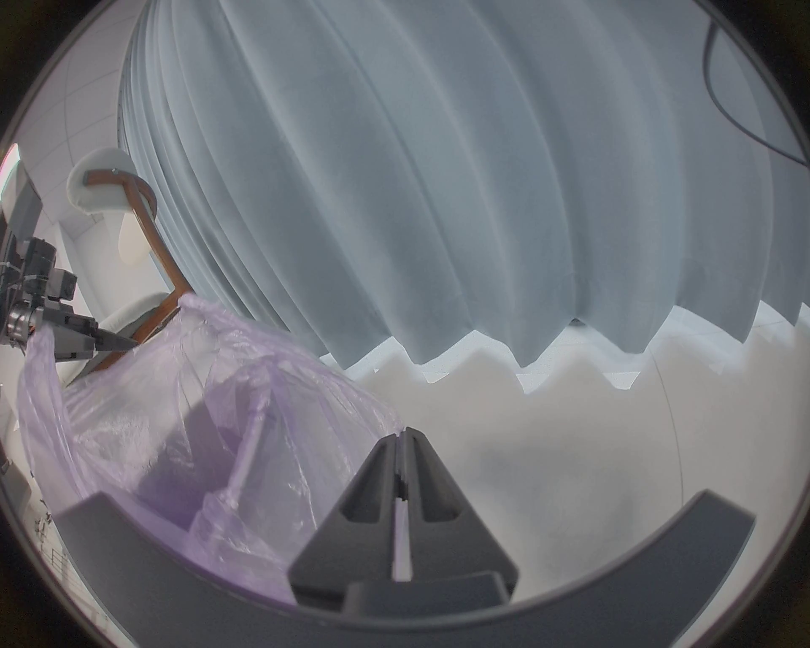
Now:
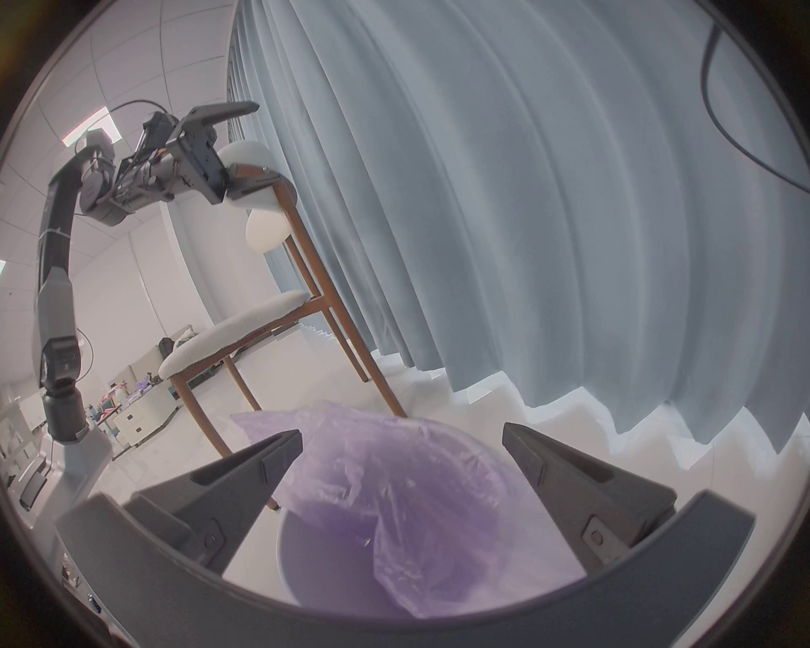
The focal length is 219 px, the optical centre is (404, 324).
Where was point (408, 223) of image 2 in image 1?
[249, 194]
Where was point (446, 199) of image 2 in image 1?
[287, 162]
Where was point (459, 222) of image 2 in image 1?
[302, 183]
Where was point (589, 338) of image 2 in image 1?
[458, 268]
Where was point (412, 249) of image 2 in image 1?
[257, 219]
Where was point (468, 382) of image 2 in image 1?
[355, 356]
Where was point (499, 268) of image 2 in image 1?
[327, 208]
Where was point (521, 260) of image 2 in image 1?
[347, 192]
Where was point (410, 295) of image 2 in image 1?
[278, 276]
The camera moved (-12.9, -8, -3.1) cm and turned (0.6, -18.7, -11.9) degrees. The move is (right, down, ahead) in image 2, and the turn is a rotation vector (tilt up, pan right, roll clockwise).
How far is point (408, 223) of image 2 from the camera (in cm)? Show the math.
In image 1: (249, 194)
Lens distortion: too large to triangulate
Depth by eye ≈ 43.0 cm
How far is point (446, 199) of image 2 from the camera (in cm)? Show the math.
In image 1: (287, 162)
Lens distortion: too large to triangulate
Depth by eye ≈ 41.2 cm
